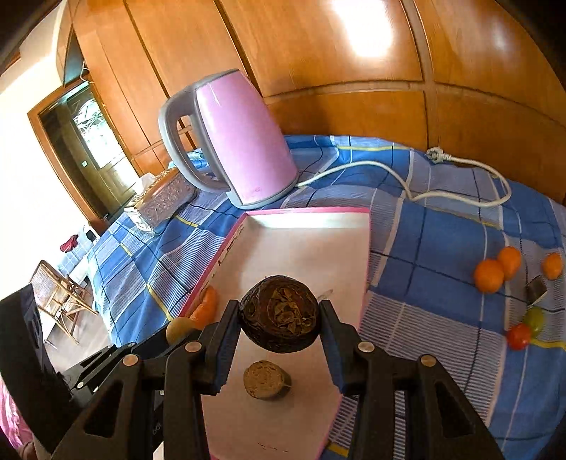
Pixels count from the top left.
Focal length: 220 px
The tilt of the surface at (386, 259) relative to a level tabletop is 0 deg.
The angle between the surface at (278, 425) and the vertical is 86 deg.
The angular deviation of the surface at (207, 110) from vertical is 8 deg.
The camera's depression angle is 40 deg.
